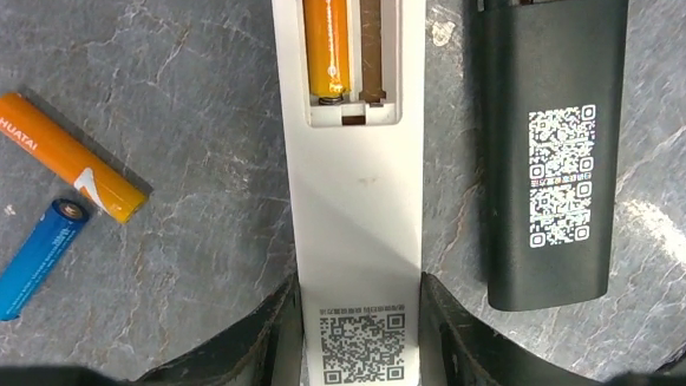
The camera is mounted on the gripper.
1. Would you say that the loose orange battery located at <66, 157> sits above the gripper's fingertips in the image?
Yes.
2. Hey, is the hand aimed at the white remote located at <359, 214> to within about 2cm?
no
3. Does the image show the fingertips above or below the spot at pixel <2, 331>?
The fingertips appear above the spot at pixel <2, 331> in the image.
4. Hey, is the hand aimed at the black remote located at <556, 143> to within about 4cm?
no
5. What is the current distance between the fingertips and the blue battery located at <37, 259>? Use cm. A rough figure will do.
It's 10cm.
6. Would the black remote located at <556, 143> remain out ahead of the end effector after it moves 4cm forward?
no
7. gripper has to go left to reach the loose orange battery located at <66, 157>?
yes
